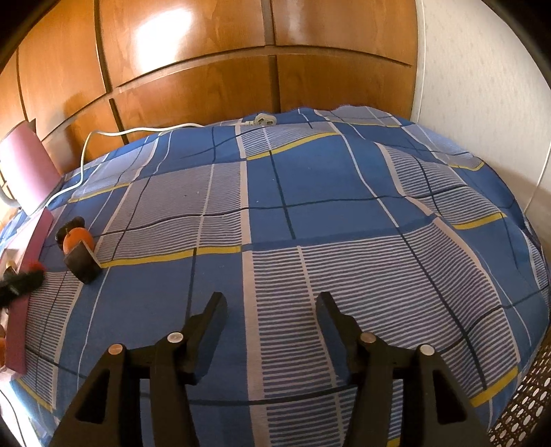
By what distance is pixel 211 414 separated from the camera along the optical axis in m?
0.078

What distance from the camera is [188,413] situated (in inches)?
1.64

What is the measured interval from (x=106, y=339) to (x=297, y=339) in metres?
0.135

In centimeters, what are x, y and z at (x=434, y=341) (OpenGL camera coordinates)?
(10.2, -6.4, -9.1)

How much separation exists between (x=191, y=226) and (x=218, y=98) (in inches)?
14.37

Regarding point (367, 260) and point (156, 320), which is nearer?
point (156, 320)

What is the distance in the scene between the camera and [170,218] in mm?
192

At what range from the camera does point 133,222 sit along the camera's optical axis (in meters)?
0.197

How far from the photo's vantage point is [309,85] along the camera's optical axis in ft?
1.247

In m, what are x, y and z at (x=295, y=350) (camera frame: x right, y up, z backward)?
(0.014, -0.060, -0.104)

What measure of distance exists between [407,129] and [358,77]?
17.7 cm

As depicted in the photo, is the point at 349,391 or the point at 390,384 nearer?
the point at 390,384

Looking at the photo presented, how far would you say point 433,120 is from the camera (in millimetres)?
357

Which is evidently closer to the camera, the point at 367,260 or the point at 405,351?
the point at 405,351

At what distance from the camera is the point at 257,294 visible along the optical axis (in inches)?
5.18

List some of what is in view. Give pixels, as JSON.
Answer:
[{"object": "dark block", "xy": [82, 263]}]

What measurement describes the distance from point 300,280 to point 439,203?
0.611 ft

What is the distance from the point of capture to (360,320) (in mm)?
113
